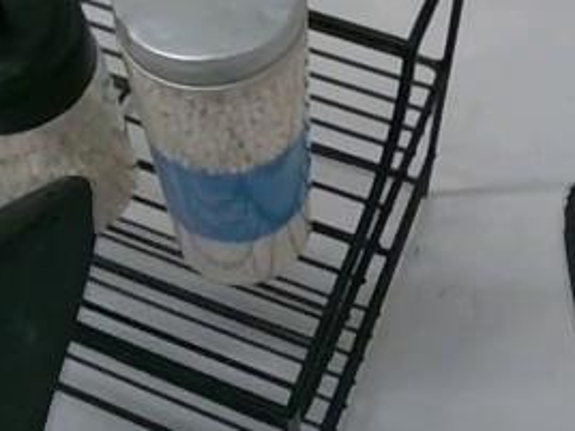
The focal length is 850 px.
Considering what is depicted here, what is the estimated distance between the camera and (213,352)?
494 millimetres

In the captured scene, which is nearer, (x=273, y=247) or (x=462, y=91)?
(x=273, y=247)

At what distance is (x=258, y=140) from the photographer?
10.73 inches

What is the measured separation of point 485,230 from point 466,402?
10.6 centimetres

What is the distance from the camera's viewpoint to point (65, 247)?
0.462 ft

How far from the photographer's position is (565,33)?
0.588 metres

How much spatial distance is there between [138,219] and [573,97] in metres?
0.301

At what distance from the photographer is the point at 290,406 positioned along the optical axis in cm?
31.8

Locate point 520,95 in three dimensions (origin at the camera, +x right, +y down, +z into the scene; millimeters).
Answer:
(160, -82, 566)

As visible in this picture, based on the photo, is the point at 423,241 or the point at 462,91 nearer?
the point at 423,241

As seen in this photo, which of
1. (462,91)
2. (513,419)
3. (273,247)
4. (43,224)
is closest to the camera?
(43,224)

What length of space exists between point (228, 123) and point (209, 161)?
0.076ft

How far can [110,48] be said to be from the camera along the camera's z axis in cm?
60.0

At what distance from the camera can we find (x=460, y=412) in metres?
0.475

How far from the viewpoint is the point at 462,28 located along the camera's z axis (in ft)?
1.949

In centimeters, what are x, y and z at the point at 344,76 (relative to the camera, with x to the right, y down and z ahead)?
(4.0, -9.7, 57.8)

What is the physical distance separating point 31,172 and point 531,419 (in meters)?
0.299

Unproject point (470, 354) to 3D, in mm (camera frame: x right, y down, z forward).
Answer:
(105, 78, 488)

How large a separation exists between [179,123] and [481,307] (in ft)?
0.956

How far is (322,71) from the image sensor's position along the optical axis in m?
0.581

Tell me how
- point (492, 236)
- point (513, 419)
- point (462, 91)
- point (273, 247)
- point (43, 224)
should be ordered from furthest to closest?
point (462, 91) > point (492, 236) > point (513, 419) > point (273, 247) > point (43, 224)

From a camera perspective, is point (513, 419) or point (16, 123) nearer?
point (16, 123)

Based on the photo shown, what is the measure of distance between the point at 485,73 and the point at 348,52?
98 mm
